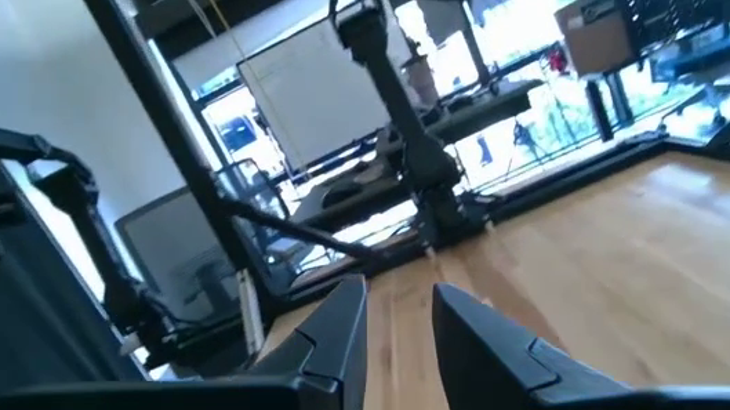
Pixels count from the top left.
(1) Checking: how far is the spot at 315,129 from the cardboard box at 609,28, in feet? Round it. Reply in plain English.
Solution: Best guess: 7ft.
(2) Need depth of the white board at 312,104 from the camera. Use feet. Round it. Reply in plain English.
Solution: 11ft.
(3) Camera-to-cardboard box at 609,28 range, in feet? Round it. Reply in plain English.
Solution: The camera is 7ft from the cardboard box at 609,28.
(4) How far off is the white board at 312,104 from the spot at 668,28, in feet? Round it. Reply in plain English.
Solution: That's roughly 7ft.
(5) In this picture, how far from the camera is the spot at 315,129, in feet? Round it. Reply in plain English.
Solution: That's 11ft.
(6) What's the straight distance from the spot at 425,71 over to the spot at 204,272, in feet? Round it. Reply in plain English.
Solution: Just about 4ft.
